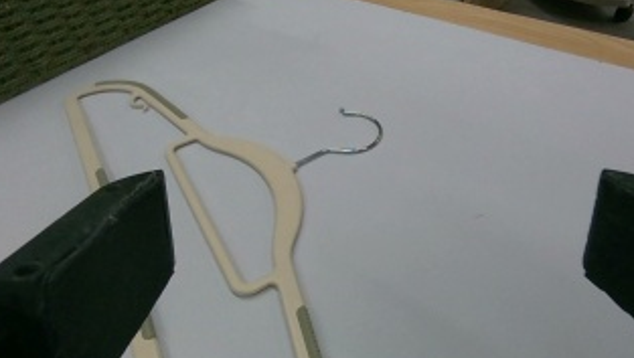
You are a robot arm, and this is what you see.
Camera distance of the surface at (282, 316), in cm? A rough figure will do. 23 cm.
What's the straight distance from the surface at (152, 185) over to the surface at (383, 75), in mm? 328 mm.
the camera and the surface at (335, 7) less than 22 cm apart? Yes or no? No.
